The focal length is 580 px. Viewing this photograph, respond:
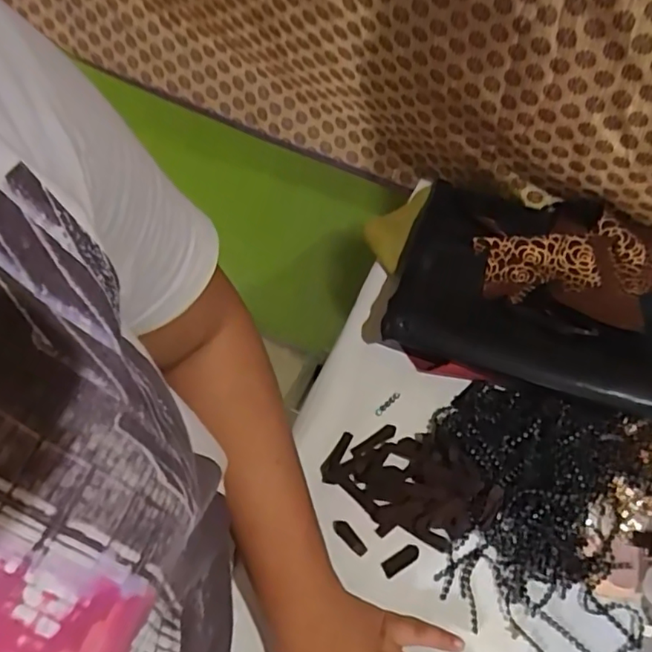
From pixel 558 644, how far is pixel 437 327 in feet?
0.832

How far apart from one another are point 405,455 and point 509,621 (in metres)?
0.141

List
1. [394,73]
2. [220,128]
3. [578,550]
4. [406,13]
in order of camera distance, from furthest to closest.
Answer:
[220,128], [394,73], [406,13], [578,550]

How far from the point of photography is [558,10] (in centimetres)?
44.9

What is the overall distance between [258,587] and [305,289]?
714mm

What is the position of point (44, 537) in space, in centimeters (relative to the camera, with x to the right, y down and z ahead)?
(-8.2, 6.2, 17.0)

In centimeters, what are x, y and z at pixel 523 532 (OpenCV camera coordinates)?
(15.3, 16.0, 44.9)

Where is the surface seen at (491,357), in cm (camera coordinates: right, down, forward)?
(13.6, 2.6, 47.5)

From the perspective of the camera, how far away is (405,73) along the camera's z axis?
0.569m

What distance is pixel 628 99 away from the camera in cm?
47.6

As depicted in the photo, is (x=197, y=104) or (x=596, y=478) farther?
(x=197, y=104)

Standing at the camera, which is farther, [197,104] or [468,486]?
[197,104]

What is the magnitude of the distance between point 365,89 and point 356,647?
52.5 cm

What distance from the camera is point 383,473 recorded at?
47.7 centimetres

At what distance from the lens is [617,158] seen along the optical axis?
531 mm

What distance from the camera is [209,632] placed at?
31.5 centimetres

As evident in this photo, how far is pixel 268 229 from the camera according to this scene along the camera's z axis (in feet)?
3.270

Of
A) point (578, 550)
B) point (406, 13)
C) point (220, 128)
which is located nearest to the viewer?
point (578, 550)

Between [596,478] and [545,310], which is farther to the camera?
[545,310]

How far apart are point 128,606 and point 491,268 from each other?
0.433m

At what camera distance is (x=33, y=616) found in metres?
0.169

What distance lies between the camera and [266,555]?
0.375 metres

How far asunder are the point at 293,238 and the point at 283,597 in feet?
2.261
